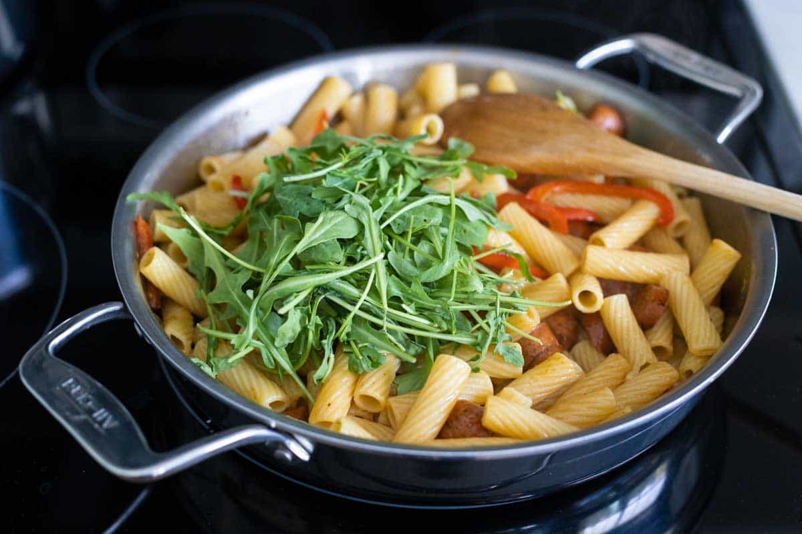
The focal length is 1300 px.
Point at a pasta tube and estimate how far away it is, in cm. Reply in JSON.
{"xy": [631, 264], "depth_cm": 59.8}
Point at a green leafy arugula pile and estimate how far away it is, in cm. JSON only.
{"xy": [353, 261], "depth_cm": 55.6}
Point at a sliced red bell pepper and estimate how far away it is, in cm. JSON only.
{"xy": [608, 191], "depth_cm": 64.3}
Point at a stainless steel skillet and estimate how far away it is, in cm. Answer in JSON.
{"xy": [362, 454], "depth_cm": 48.8}
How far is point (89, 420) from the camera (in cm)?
48.4
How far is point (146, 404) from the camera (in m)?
0.579
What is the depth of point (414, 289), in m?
0.544
